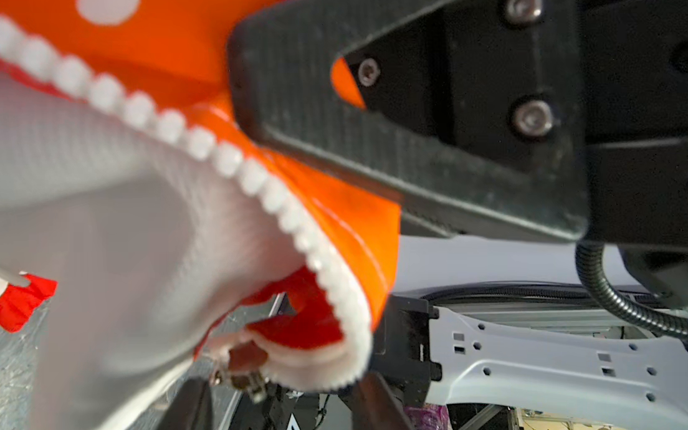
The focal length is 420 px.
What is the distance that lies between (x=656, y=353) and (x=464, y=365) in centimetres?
14.3

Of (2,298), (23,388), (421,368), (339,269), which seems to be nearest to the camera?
(339,269)

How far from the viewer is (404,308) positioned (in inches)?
15.47

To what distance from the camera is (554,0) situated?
0.085m

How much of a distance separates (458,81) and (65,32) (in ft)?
0.248

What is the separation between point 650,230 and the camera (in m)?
0.092

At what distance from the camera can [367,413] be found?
8.6 centimetres

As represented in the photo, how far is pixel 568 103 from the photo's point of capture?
0.290ft

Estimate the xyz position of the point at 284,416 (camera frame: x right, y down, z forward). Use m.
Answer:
(-0.060, 0.174, 0.413)

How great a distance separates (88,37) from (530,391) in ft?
1.286

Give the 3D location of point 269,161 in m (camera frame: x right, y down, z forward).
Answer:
(-0.011, -0.007, 0.058)

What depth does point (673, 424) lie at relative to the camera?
0.358 m

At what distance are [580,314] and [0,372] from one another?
704 millimetres

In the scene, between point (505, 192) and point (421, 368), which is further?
point (421, 368)

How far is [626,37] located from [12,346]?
261mm

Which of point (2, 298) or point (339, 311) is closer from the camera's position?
point (339, 311)

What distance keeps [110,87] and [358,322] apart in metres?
0.053

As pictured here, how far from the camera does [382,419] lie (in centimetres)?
8.3

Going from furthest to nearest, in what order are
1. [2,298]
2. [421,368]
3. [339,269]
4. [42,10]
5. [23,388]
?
[421,368] > [23,388] > [2,298] > [339,269] > [42,10]

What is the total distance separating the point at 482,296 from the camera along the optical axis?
738 mm

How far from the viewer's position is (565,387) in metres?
0.365

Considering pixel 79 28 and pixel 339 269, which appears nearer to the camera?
pixel 79 28

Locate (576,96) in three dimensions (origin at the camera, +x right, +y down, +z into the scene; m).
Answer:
(0.045, -0.022, 0.090)
